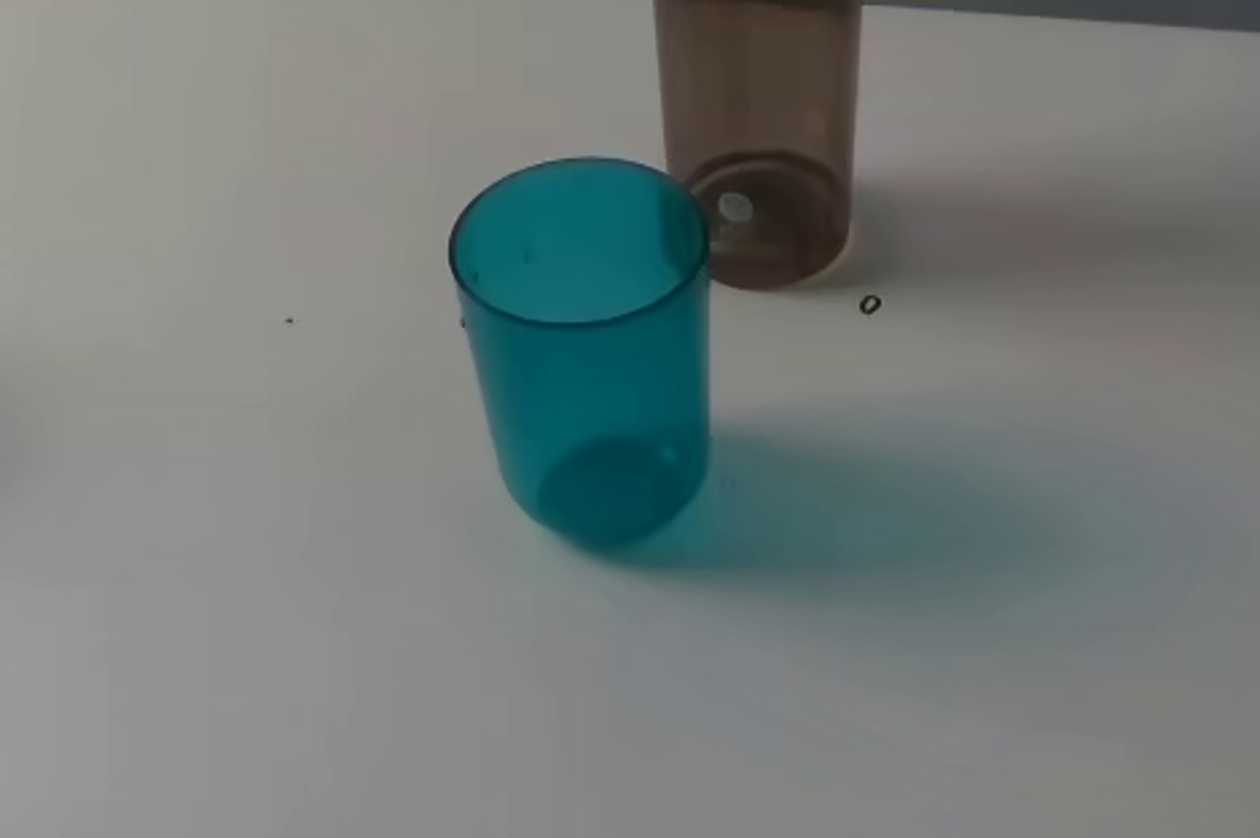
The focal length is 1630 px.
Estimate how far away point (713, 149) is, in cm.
49.6
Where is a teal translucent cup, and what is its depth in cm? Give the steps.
Location: (576, 261)
Edge pixels: (580, 159), (580, 541)
Apparent span = 541 − 159 = 382 px
Actual span ≈ 10.8 cm
Depth = focal length × actual span ÷ apparent span = 1630 × 10.8 ÷ 382 = 46.1 cm
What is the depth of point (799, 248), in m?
0.525
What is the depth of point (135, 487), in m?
0.497
